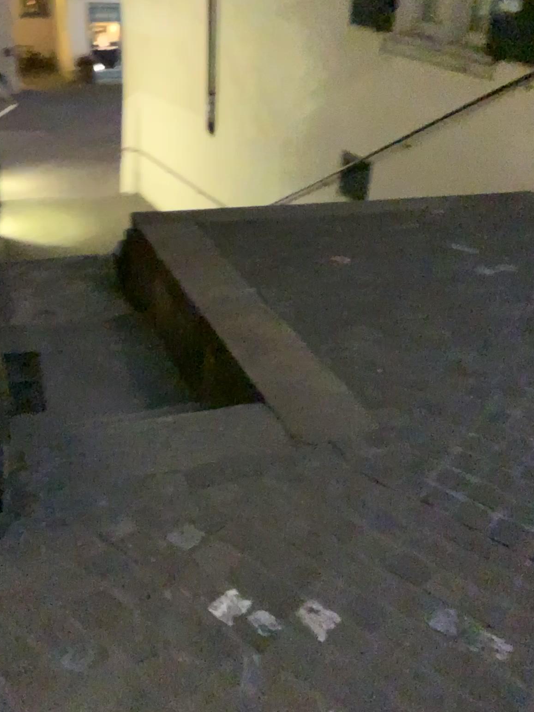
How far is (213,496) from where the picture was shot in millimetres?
2126

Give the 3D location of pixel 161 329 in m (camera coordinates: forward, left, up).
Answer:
(4.05, 0.58, 0.14)

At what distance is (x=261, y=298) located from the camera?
11.1 ft

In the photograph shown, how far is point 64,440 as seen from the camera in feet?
7.66

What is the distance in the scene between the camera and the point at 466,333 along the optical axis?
10.3 feet

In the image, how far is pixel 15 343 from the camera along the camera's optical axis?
3879mm

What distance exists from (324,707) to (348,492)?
0.73 metres

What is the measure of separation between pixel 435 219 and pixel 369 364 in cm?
213

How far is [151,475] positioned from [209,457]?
0.20 meters

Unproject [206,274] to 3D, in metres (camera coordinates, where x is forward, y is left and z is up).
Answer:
(3.65, 0.30, 0.41)

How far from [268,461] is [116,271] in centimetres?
284

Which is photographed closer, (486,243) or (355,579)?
(355,579)

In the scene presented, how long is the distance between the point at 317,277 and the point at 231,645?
2.29m

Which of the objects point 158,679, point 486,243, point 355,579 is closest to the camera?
point 158,679

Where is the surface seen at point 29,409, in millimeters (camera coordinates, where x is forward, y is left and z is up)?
(2777, 896, -202)

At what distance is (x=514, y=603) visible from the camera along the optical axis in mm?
1806

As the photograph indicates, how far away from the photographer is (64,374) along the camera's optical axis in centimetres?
365

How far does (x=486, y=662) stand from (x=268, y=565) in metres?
0.55

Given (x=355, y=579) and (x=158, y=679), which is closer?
(x=158, y=679)

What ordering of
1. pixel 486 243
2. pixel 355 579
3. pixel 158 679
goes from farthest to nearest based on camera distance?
pixel 486 243 → pixel 355 579 → pixel 158 679

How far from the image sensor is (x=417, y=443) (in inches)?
94.4

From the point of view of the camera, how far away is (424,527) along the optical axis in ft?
6.69
